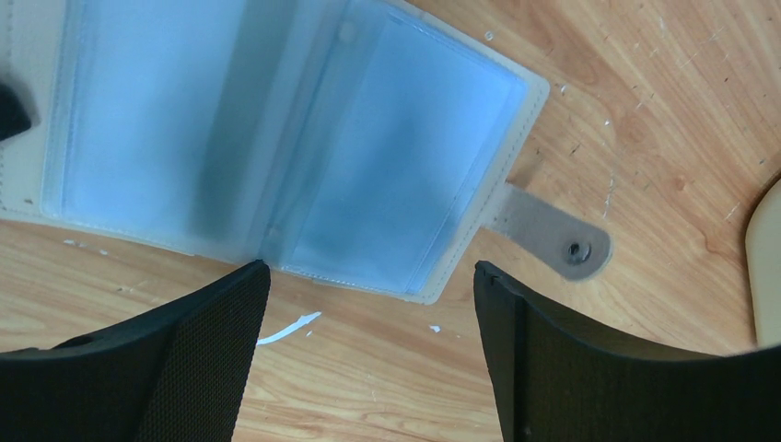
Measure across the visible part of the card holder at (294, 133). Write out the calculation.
True span ≈ 15.4 cm
Edges: (50, 75), (507, 173)
Apparent span = √((507 - 50)² + (173 - 75)²) = 467 px
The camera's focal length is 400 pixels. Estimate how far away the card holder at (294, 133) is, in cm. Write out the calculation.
Distance = focal length × true span / apparent span = 400 × 15.4 / 467 = 13.2 cm
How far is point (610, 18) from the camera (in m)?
0.15
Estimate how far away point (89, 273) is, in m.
0.14
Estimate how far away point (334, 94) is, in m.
0.13
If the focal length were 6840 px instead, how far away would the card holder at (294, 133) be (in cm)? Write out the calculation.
Distance = focal length × true span / apparent span = 6840 × 15.4 / 467 = 225.6 cm
